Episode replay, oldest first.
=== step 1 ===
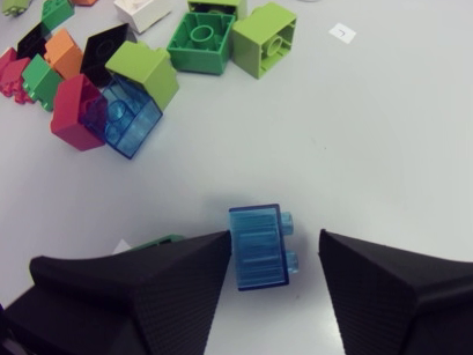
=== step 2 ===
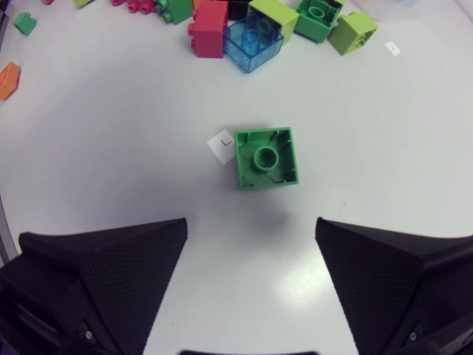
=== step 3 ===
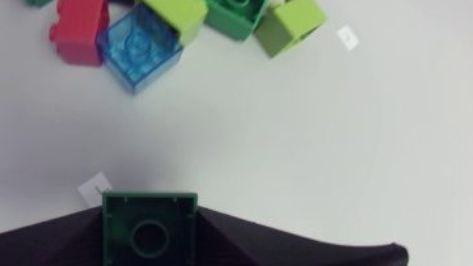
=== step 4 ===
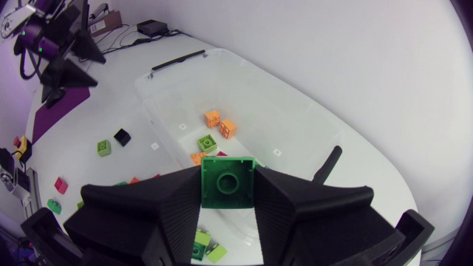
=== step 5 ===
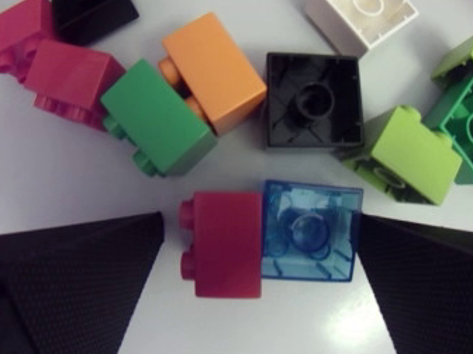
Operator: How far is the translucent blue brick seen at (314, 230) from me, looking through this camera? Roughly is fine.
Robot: 10 cm
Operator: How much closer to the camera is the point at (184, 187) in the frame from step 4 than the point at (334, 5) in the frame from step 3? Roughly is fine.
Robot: 14 cm
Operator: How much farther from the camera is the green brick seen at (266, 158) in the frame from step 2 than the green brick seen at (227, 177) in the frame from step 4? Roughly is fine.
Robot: 3 cm
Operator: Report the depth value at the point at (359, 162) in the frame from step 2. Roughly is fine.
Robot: 14 cm
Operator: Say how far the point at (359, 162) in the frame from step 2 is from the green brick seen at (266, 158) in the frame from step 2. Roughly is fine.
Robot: 7 cm
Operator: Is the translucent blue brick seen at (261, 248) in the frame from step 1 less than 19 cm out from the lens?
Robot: yes
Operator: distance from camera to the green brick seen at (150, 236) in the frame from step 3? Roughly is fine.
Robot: 9 cm
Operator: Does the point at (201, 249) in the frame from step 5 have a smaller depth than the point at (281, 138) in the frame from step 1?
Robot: yes
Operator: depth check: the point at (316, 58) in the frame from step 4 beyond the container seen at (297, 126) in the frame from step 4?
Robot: yes
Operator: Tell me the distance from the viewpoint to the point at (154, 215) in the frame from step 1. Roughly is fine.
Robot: 13 cm
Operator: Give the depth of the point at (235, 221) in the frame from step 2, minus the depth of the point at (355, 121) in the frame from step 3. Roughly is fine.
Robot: -6 cm
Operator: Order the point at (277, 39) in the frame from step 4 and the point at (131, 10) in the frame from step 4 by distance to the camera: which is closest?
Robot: the point at (277, 39) in the frame from step 4
